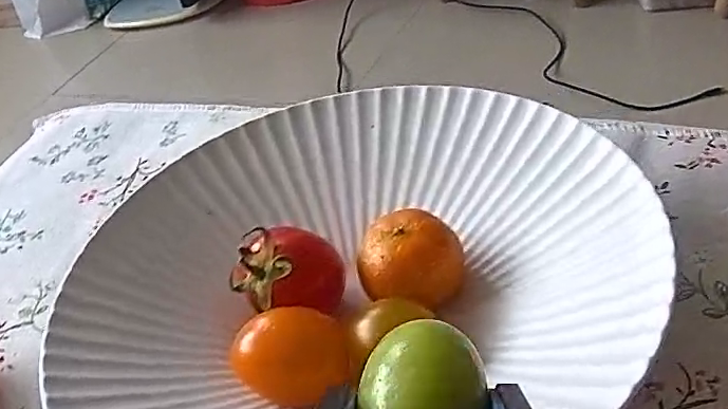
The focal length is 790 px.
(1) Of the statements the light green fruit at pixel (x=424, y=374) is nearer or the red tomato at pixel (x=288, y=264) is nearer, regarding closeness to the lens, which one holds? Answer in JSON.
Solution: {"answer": "the light green fruit is nearer"}
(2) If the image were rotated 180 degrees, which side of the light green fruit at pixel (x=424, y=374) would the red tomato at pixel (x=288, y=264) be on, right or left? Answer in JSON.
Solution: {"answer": "right"}
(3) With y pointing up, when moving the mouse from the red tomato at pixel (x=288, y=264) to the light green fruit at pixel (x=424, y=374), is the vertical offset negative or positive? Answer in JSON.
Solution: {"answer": "negative"}
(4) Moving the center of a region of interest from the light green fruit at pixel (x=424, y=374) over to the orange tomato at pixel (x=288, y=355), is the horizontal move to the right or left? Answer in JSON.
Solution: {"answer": "left"}
